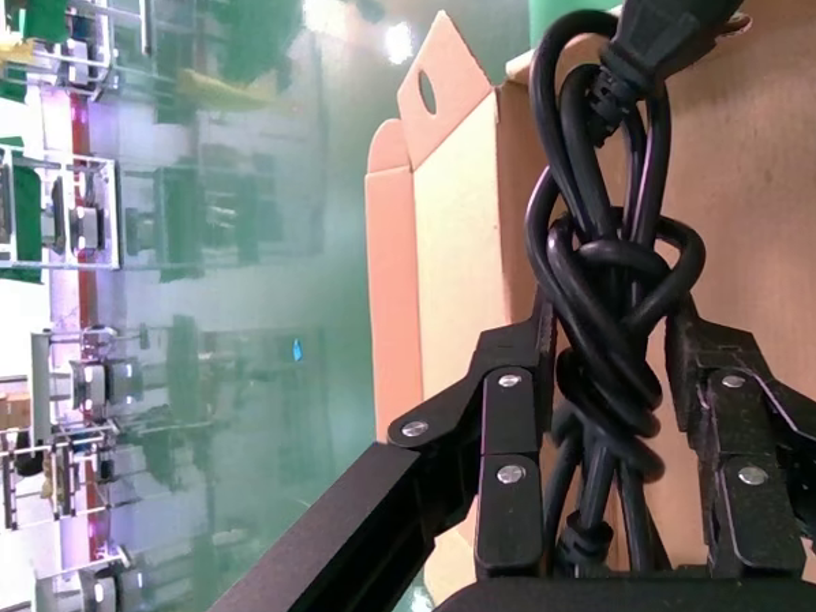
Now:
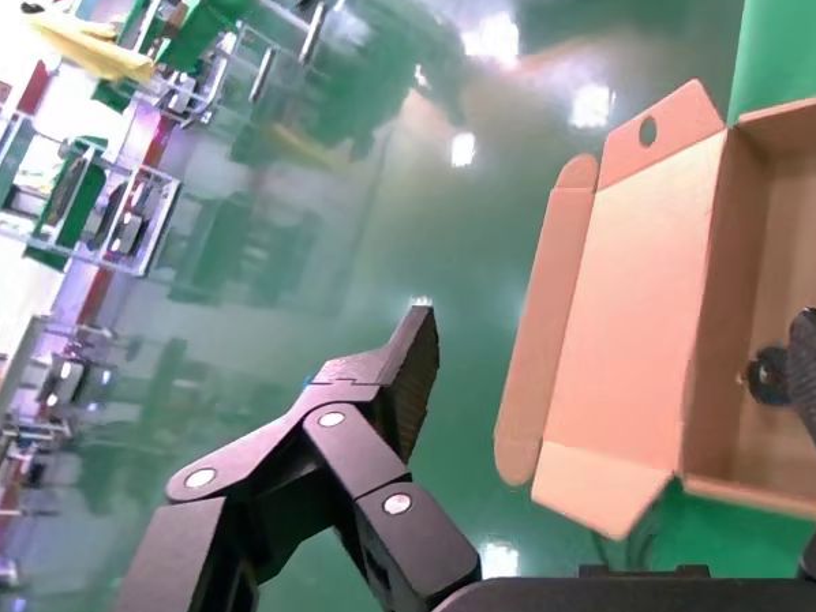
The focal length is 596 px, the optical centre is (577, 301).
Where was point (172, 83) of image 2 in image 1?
[60, 55]
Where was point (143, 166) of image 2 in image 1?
[73, 155]
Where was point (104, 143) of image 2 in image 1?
[18, 142]
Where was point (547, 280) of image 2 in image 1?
[389, 296]
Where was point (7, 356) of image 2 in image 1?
[27, 376]
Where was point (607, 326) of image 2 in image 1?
[452, 364]
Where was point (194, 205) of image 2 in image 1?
[141, 180]
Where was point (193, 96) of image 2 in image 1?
[88, 63]
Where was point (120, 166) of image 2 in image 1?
[49, 161]
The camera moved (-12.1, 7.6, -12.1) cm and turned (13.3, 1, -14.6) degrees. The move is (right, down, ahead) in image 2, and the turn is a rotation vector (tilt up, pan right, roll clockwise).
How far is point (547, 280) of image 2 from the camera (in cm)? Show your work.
Same point in image 1: (389, 296)
Lens distortion: small
With the camera's turn undone = (389, 296) rotated by (-13.3, -1, 14.6) degrees = (364, 385)
Parallax in x = 364 − 547 = -183 px
Pixels from centre = 364 − 577 = -213 px
Depth = (focal length × move right − pixels from centre × move ahead) / parallax = (596 × (-12.1) − (-213) × (-12.1)) / (-183) = (-7211.6 − 2577.3) / (-183) = -9788.9 / (-183) = 53.5 cm
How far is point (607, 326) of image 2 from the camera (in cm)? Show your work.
Same point in image 1: (452, 364)
Lens distortion: small
With the camera's turn undone = (452, 364) rotated by (-13.3, -1, 14.6) degrees = (404, 471)
Parallax in x = 404 − 607 = -203 px
Pixels from centre = 404 − 577 = -173 px
Depth = (focal length × move right − pixels from centre × move ahead) / parallax = (596 × (-12.1) − (-173) × (-12.1)) / (-203) = (-7211.6 − 2093.3) / (-203) = -9304.9 / (-203) = 45.8 cm
